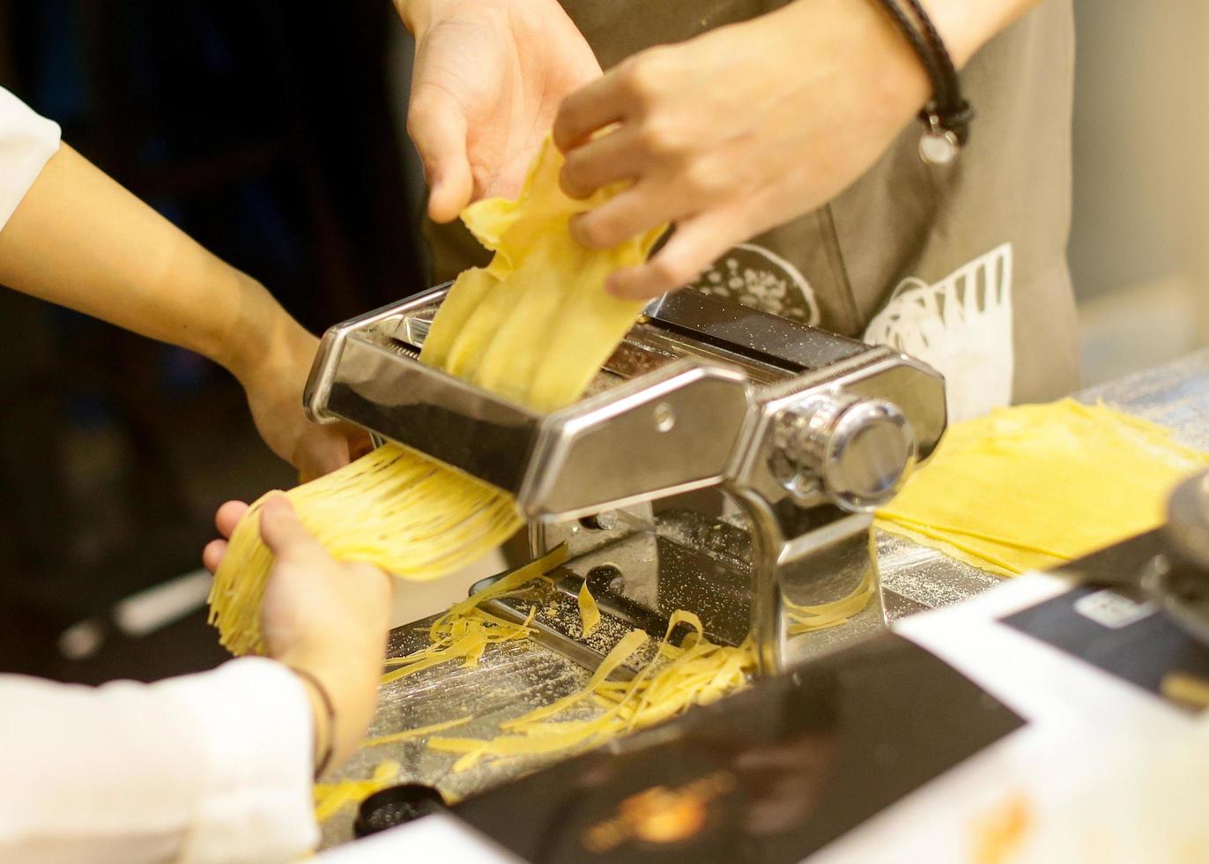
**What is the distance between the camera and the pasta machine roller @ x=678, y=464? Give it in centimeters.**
71.3

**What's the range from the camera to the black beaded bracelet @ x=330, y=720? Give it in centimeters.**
68.0

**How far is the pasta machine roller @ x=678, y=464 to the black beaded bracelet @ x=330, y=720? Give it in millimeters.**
156

